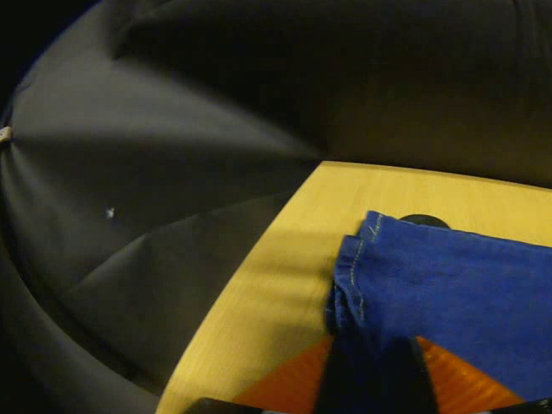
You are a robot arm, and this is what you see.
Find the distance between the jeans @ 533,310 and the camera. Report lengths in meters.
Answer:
0.114
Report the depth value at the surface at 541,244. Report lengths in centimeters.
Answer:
16.6
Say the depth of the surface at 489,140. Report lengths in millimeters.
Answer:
220
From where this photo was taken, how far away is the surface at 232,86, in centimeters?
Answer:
29.5
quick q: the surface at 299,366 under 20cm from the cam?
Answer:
Yes
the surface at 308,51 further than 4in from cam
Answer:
Yes
